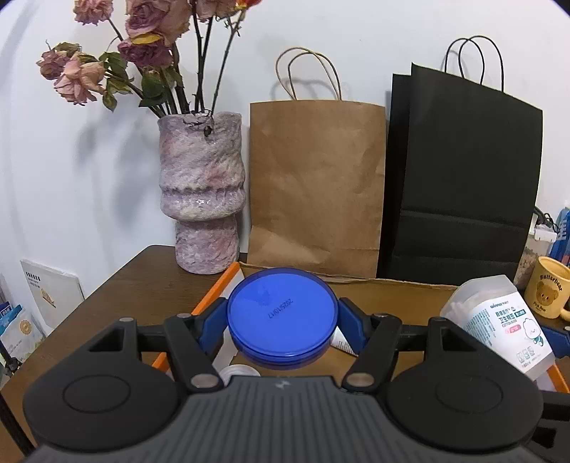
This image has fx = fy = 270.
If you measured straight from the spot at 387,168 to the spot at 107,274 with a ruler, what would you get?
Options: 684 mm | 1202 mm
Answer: 684 mm
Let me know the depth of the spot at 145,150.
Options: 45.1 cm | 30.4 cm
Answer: 45.1 cm
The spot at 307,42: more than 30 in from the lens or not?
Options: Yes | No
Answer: No
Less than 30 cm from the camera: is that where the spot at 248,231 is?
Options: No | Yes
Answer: No
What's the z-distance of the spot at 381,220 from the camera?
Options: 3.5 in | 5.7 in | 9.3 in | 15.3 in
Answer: 15.3 in
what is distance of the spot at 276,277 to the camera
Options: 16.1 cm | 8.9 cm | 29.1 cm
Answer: 16.1 cm
